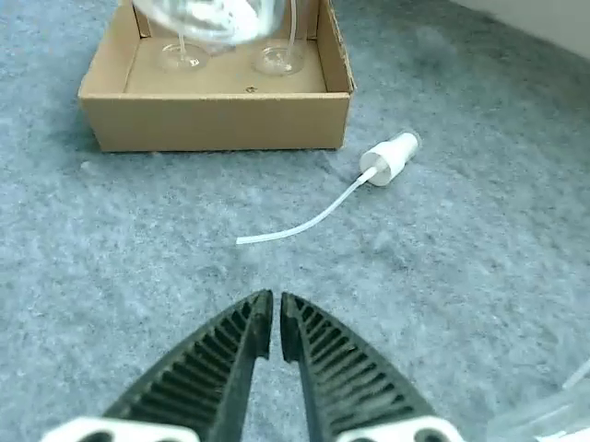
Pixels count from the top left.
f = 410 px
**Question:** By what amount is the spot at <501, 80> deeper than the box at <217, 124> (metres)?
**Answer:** Around 0.096 m.

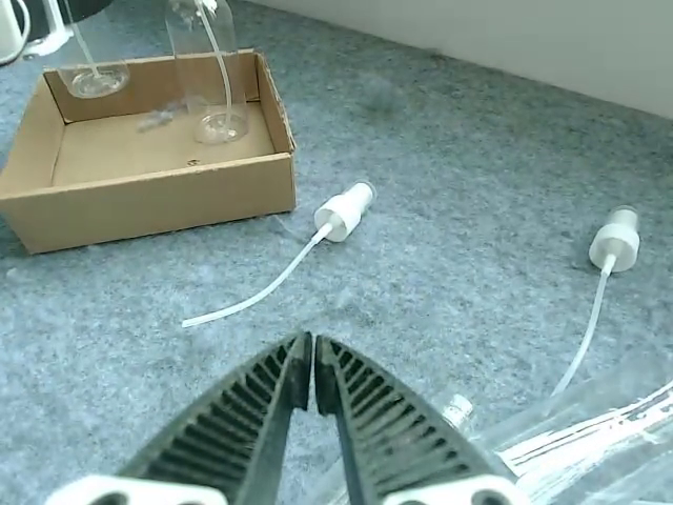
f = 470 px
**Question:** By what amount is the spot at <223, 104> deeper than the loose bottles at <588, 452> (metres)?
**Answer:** Around 0.132 m.

